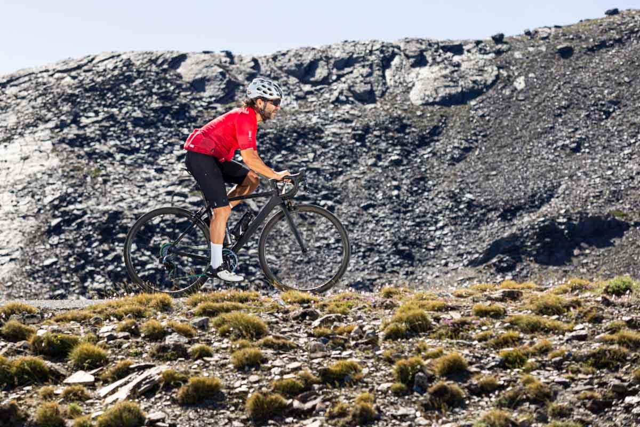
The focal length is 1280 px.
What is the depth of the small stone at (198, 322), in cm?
2056.2
